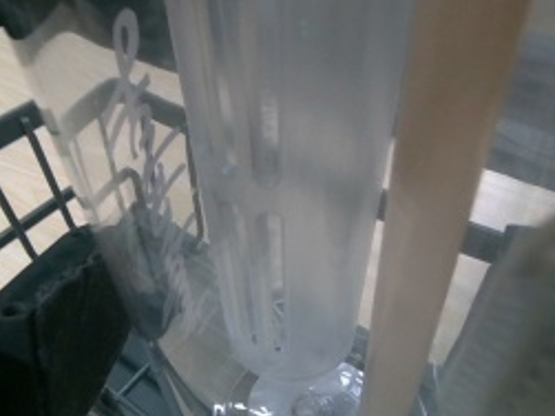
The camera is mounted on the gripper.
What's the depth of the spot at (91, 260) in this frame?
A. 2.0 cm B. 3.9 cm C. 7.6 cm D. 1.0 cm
C
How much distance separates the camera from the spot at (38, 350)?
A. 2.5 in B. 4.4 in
A
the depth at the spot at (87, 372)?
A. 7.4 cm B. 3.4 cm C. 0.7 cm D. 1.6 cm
A
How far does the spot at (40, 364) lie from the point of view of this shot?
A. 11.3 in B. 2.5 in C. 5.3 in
B
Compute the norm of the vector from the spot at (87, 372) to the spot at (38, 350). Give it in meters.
0.014 m.
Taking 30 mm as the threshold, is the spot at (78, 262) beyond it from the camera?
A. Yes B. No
A
